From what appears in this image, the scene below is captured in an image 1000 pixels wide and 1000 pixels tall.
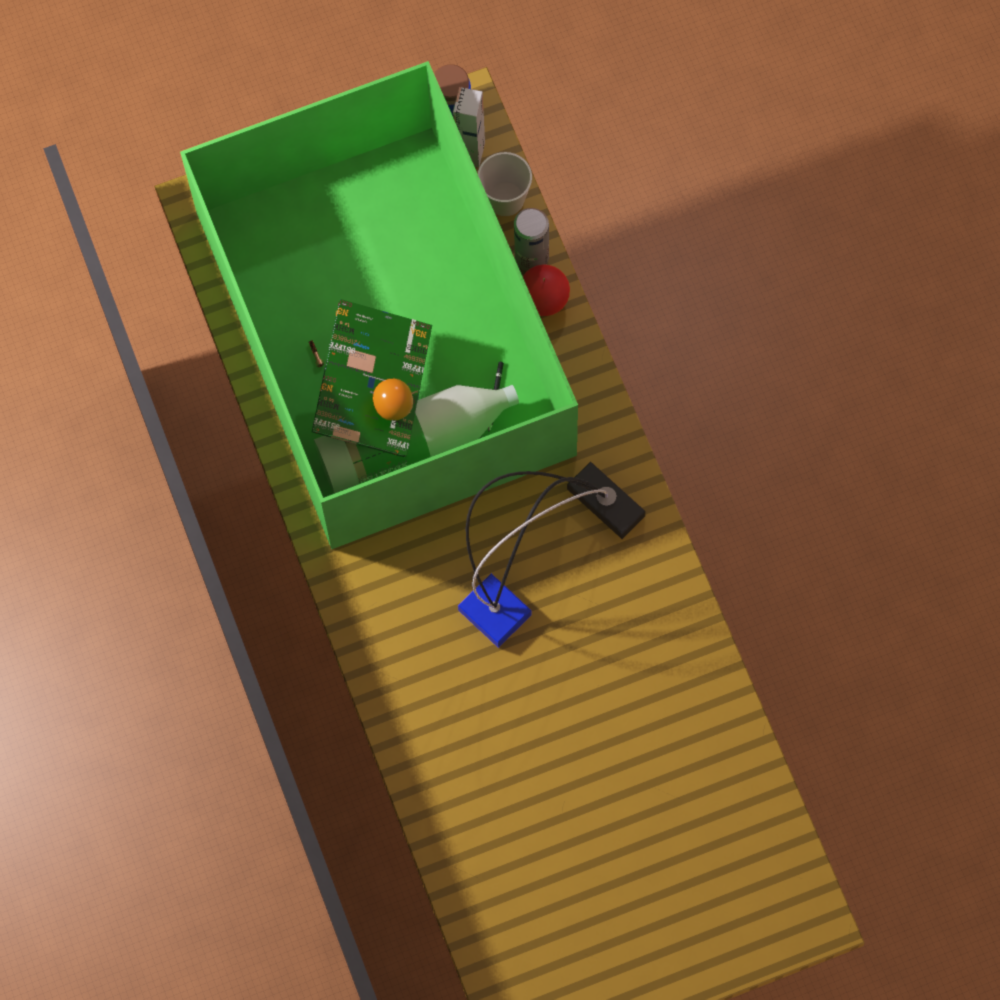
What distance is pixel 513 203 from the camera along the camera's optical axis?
467.6cm

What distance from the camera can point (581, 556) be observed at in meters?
4.558

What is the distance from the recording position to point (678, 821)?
4425mm

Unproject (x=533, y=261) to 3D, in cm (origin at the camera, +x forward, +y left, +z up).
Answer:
(466.3, -5.2, 36.8)

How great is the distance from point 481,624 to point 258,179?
0.800 meters

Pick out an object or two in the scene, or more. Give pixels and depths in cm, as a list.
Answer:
- cup [505, 182]: 475.4 cm
- can [531, 238]: 458.4 cm

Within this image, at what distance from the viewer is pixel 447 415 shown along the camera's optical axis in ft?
14.890

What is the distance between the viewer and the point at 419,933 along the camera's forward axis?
5102 mm

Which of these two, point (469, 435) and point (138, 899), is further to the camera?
point (138, 899)

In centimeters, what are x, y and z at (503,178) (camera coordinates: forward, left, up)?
(474.4, -0.5, 50.4)

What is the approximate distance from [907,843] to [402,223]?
54.36 inches

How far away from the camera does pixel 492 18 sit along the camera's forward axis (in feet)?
18.549

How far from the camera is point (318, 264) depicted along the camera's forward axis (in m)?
4.715

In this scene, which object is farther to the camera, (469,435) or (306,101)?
(306,101)

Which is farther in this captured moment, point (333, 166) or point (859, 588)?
point (859, 588)

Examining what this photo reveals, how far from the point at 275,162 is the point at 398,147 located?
211 mm

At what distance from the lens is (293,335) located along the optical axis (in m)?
4.678

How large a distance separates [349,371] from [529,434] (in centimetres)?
29.6
